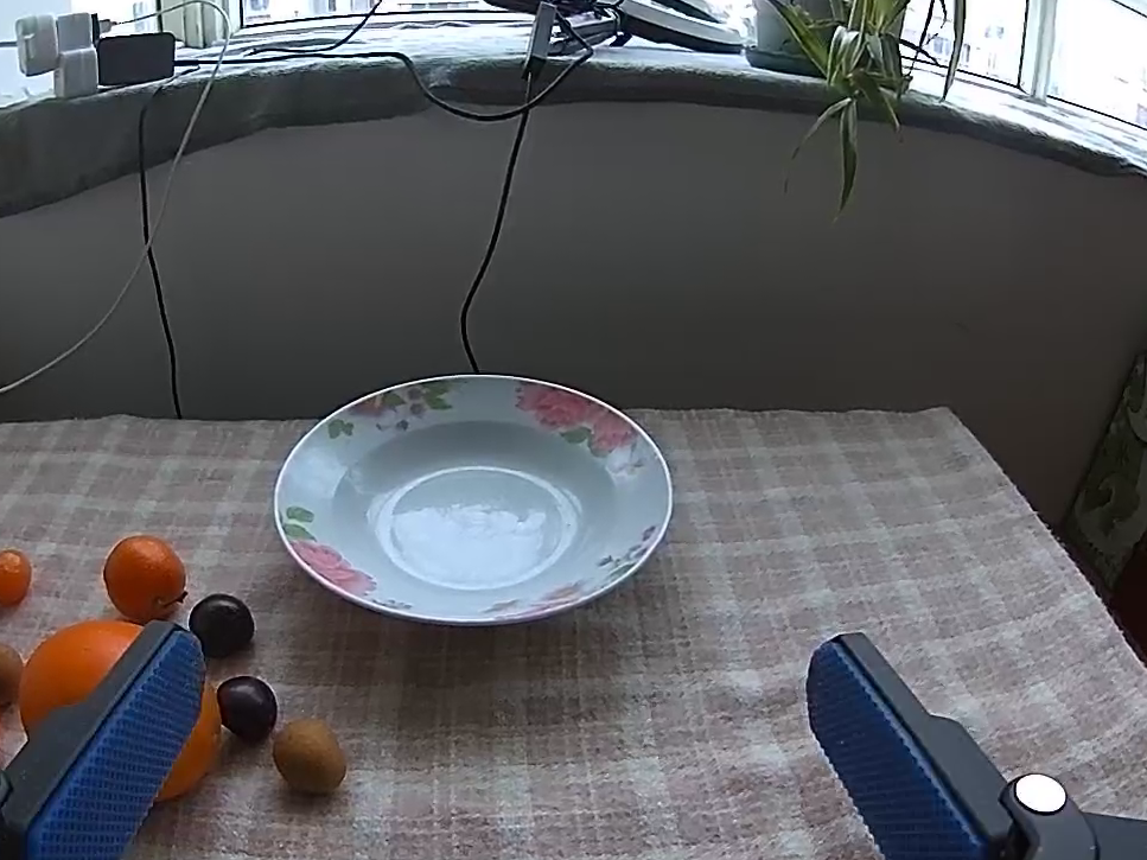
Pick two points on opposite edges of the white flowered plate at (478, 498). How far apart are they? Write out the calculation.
Physical size ≈ 17.6 cm
Opposite edges: (275, 500), (671, 500)
Size in pixels = 671 − 275 = 396 px
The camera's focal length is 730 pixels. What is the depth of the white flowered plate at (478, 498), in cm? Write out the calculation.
Depth = focal length × physical size ÷ size in pixels = 730 × 17.6 ÷ 396 = 32.4 cm
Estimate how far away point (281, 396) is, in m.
0.565
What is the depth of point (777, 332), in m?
0.552
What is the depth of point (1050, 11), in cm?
99.6
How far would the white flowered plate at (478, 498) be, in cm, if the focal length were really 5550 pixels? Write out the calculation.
Depth = focal length × physical size ÷ size in pixels = 5550 × 17.6 ÷ 396 = 246.7 cm
